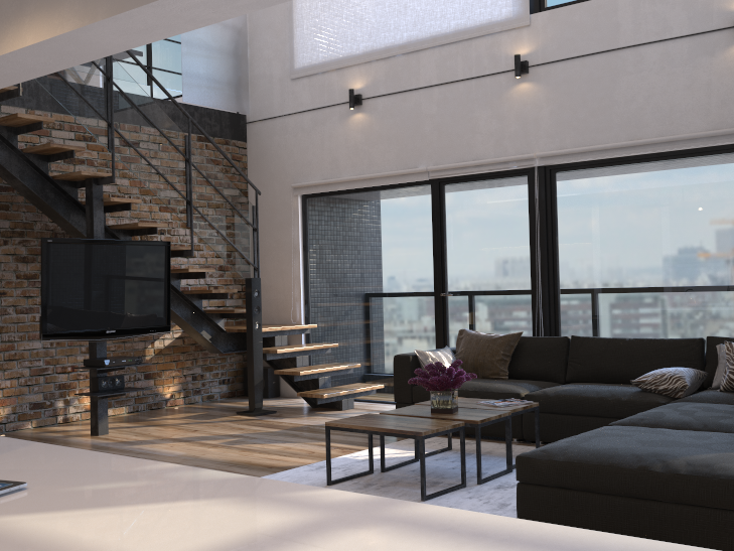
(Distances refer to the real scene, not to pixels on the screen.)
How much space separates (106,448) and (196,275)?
1963 mm

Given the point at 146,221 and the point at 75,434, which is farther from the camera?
the point at 146,221

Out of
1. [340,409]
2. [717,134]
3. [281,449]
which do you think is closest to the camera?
[281,449]

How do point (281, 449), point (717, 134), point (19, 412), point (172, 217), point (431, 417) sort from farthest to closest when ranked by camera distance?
1. point (172, 217)
2. point (19, 412)
3. point (717, 134)
4. point (281, 449)
5. point (431, 417)

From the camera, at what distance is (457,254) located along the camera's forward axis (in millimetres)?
7954

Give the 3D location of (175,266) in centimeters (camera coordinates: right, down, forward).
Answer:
(-185, -9, 854)

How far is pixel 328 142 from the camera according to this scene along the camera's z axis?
872 centimetres

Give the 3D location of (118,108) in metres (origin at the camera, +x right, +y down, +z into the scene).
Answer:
(-1.94, -1.30, 6.86)

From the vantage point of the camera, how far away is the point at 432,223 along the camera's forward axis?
8.07 metres

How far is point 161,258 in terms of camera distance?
717cm

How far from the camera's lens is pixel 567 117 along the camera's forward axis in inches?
285

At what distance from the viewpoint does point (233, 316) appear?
821 centimetres

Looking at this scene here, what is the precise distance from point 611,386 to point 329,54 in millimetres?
4342

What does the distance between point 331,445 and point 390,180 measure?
294cm

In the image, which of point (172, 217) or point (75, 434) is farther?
point (172, 217)

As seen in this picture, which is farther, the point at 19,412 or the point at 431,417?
the point at 19,412

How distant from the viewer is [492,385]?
6.42 m

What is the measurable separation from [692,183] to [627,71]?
100cm

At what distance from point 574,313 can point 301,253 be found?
2.90 meters

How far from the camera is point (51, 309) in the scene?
635cm

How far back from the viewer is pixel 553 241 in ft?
24.3

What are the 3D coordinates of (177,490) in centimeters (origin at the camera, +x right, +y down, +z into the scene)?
(-37, 42, 175)

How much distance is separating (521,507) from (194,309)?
477cm
